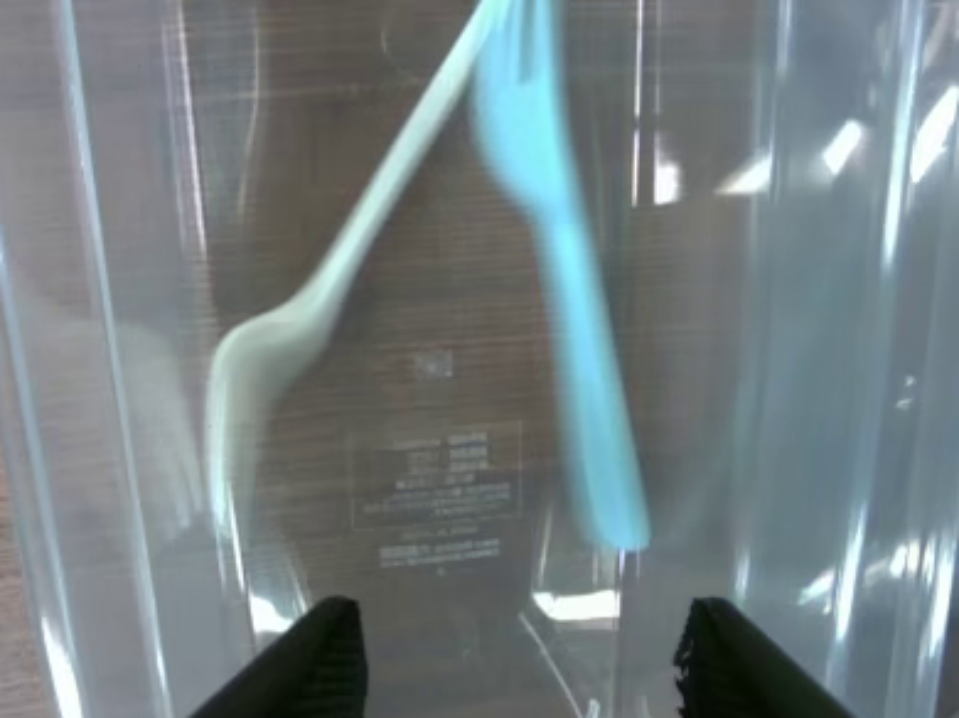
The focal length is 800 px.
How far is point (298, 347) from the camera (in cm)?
21.0
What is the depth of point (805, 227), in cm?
23.0
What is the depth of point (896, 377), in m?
0.25
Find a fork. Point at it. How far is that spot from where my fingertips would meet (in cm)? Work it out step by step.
Where the fingertips would meet: at (524, 636), depth ~ 9.5 cm
Fork: at (517, 94), depth ~ 20.3 cm
Forward = object depth - fingertip depth = 20.3 - 9.5 = 10.8 cm
Right of the fingertips ~ -0.3 cm
Down from the fingertips ~ -10.0 cm
Distance = sqrt(forward**2 + right**2 + down**2) = sqrt(10.8**2 + (-0.3)**2 + (-10.0)**2) = 14.7 cm
